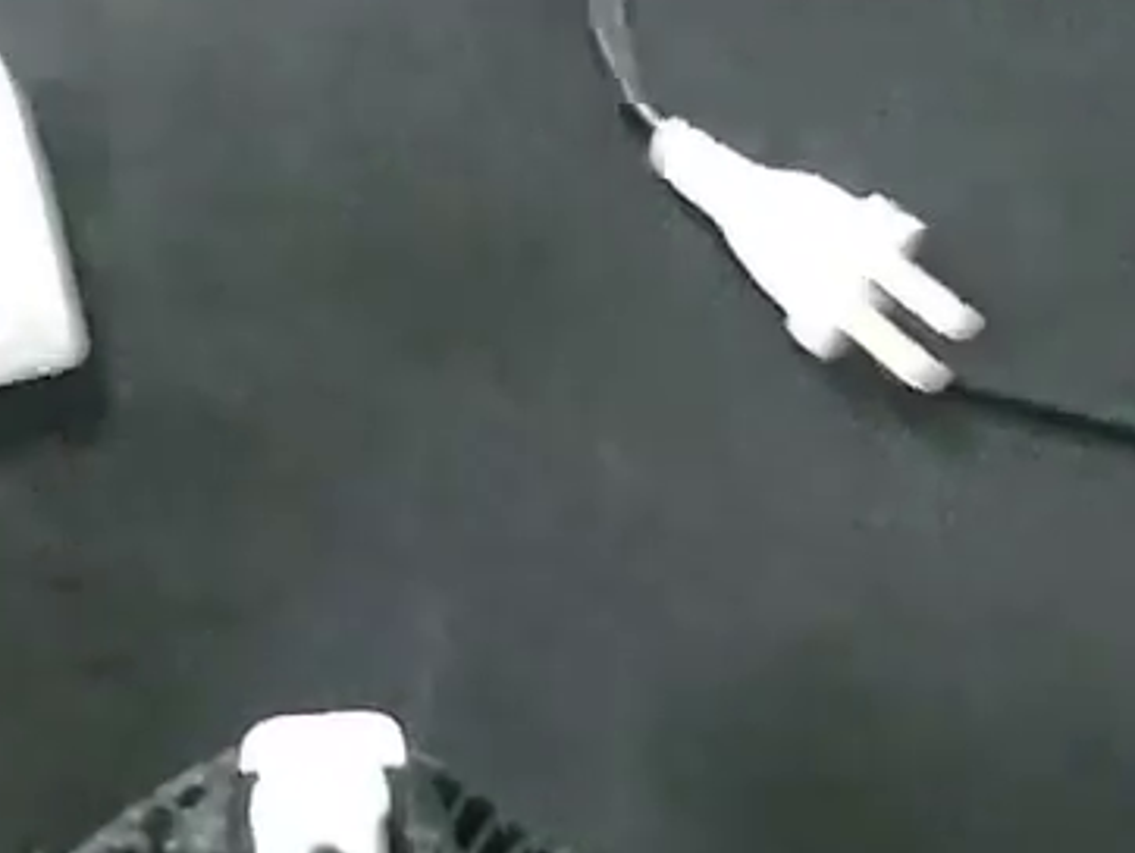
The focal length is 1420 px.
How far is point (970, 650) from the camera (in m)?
0.21
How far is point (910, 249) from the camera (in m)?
0.23
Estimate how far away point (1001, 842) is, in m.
0.21
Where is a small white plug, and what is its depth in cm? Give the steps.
Location: (829, 252)
Endpoints: (784, 317), (834, 185)
Size in pixels = sqrt((834 - 784)^2 + (317 - 185)^2) = 141 px
Real size: about 2.0 cm
Distance from the camera = focal length * real size / size in pixels = 1420 * 2.0 / 141 = 20.1 cm
